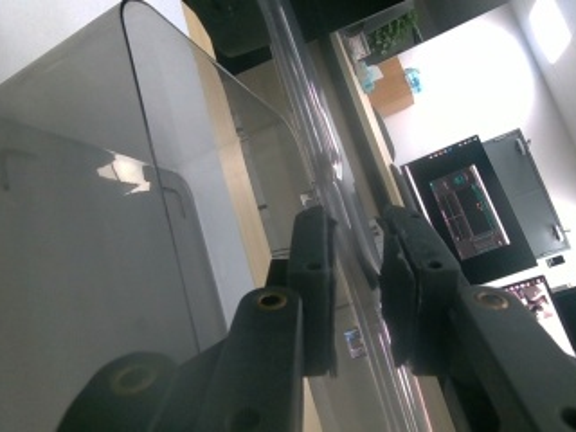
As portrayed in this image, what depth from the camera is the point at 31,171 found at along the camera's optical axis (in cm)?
15.7

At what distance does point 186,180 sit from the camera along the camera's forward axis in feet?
1.08

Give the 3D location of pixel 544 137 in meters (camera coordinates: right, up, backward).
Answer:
(2.560, 0.782, -3.672)

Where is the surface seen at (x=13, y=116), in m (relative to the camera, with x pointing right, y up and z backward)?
(-0.109, 0.040, -0.165)

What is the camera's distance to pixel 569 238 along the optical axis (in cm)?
354.7

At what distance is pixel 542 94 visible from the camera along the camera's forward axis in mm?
3702

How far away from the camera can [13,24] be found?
9.18 inches

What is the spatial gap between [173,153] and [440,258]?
0.839 feet

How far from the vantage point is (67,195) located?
150 millimetres

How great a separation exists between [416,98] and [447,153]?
278.2cm

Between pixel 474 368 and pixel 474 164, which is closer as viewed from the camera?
pixel 474 368

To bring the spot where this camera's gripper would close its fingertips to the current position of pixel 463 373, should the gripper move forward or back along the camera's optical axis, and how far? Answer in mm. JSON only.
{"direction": "back", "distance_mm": 42}

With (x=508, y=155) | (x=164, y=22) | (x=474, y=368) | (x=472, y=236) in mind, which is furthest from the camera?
(x=508, y=155)

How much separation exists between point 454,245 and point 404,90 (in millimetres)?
2968

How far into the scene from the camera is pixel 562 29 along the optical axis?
3.22 m

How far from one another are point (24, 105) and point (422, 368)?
6.83 inches

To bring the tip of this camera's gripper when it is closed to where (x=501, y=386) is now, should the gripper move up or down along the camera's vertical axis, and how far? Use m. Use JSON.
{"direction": "down", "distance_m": 0.017}

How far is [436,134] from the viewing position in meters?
4.03

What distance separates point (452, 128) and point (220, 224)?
415.4 centimetres

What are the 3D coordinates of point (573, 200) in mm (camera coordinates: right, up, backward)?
(2774, 149, -3553)

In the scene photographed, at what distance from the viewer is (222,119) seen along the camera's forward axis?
272mm

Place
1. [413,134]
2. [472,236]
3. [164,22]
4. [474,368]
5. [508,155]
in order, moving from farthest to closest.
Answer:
[413,134] → [508,155] → [472,236] → [164,22] → [474,368]

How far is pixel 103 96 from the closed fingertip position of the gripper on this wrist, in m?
0.10

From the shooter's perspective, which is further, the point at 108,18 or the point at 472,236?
the point at 472,236

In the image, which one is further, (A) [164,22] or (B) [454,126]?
(B) [454,126]

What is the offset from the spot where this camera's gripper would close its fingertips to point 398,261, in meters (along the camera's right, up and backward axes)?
(0.005, -0.004, 0.029)

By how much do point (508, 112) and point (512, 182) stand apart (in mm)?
740
